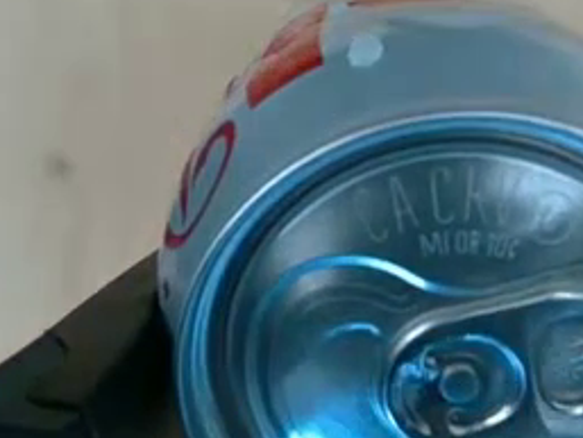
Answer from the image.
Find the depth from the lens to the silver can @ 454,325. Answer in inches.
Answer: 2.7 in
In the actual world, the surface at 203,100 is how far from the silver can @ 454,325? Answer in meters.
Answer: 0.149 m
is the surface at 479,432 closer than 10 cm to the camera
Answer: yes
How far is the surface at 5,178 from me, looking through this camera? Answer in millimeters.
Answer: 216 mm
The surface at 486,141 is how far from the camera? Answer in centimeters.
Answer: 6.5 cm
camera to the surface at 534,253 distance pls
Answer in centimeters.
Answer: 6.7 cm
